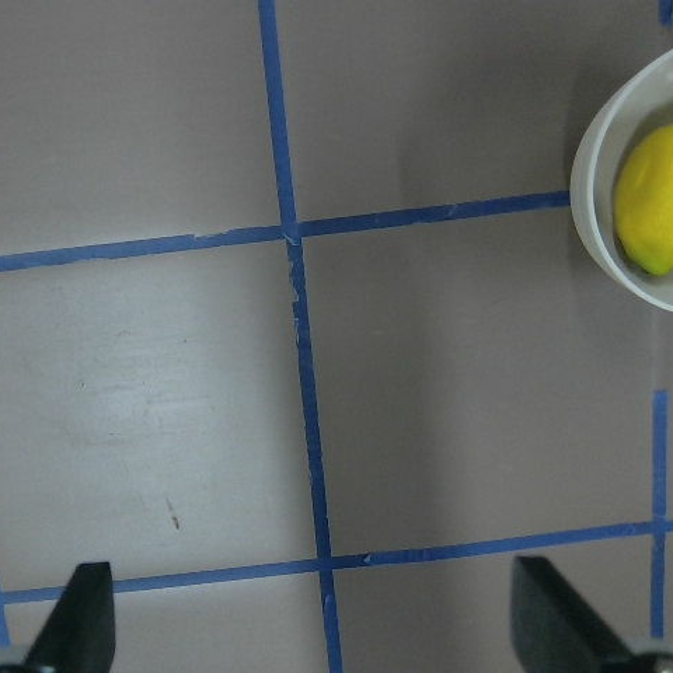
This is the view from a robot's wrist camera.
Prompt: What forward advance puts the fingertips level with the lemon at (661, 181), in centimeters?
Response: Roughly 22.3 centimeters.

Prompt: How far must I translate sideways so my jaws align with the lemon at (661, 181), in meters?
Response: I'd say 0.214 meters to the right.

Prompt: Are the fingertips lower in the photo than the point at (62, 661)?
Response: No.

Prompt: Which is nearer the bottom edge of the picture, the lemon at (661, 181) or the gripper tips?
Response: The gripper tips are closer to the bottom edge than the lemon at (661, 181).

